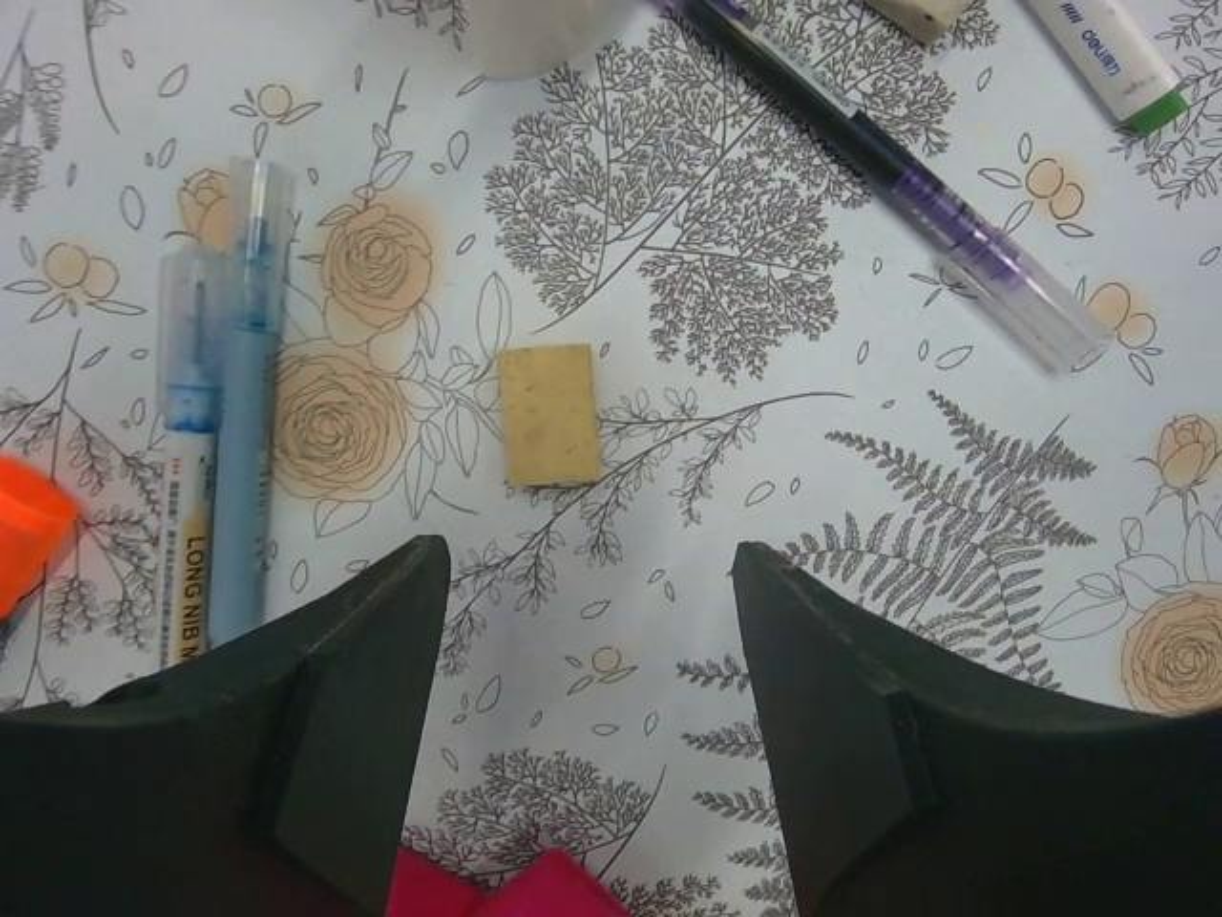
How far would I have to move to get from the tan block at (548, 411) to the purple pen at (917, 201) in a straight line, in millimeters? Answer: 100 mm
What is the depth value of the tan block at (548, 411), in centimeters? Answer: 17.4 cm
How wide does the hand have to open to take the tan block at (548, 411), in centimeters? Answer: 2.2 cm
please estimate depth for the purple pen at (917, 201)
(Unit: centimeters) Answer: 17.5 cm
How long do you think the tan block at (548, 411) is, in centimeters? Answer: 3.2 cm
